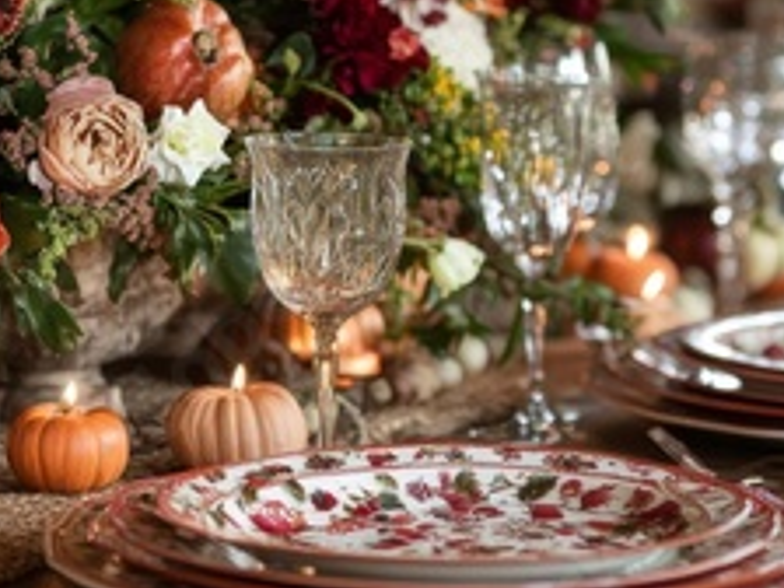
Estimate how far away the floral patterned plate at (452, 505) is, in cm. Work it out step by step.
Edge pixels: (156, 512), (747, 512)
Actual size ≈ 31.1 cm
Size in pixels = 747 - 156 = 591 px
Focal length ≈ 2580 px
Depth = focal length × actual size / size in pixels = 2580 × 31.1 / 591 = 135.8 cm
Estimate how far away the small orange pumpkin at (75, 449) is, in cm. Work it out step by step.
Edge pixels: (5, 449), (131, 449)
Actual size ≈ 7.3 cm
Size in pixels = 131 - 5 = 126 px
Depth = focal length × actual size / size in pixels = 2580 × 7.3 / 126 = 149.5 cm
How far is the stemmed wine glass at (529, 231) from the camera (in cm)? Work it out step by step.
Edge pixels: (534, 72), (534, 440)
Actual size ≈ 24.3 cm
Size in pixels = 440 - 72 = 368 px
Depth = focal length × actual size / size in pixels = 2580 × 24.3 / 368 = 170.4 cm
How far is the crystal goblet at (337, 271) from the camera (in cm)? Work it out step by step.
Edge pixels: (327, 132), (327, 447)
Actual size ≈ 17.6 cm
Size in pixels = 447 - 132 = 315 px
Depth = focal length × actual size / size in pixels = 2580 × 17.6 / 315 = 144.2 cm
